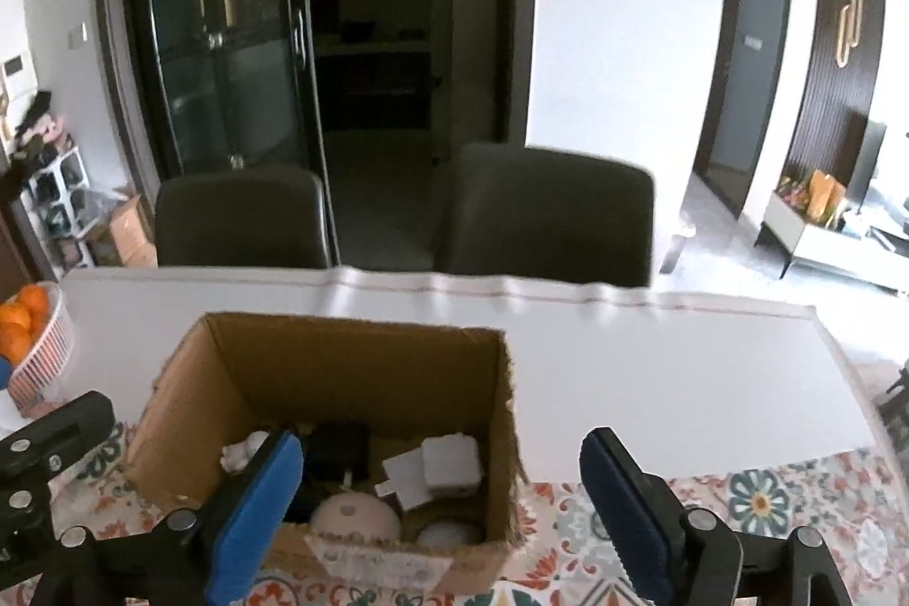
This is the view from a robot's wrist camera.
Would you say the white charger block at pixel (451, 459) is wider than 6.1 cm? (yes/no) no
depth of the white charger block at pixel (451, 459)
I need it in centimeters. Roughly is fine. Looks like 31 cm.
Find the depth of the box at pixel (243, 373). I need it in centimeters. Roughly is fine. Somewhere near 33 cm.
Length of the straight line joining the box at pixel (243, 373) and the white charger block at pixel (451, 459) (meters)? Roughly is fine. That's roughly 0.19 m.
